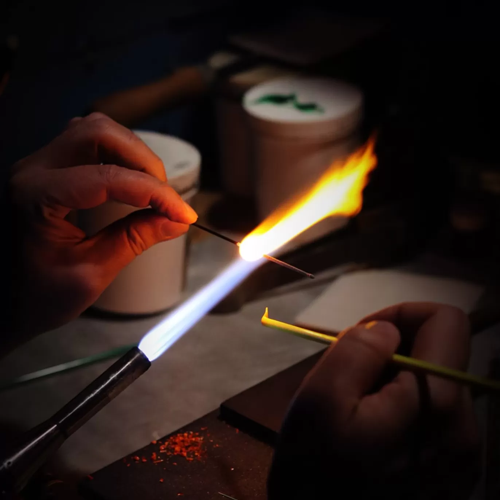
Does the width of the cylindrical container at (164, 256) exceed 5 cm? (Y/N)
Y

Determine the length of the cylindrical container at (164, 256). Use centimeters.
12.5 cm

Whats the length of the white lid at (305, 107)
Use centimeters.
8.9 cm

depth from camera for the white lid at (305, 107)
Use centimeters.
77.9 cm

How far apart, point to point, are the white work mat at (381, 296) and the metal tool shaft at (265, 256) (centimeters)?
21.7 cm

